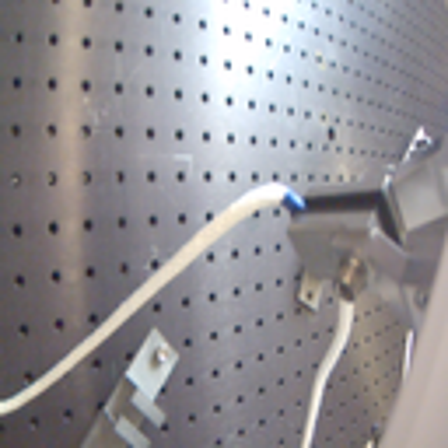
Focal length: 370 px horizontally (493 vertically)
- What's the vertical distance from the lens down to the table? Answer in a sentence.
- It's 25.6 centimetres up.
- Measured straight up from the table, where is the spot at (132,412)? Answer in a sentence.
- It's 1.8 centimetres up.
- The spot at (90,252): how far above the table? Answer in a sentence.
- It's 0.0 centimetres up.
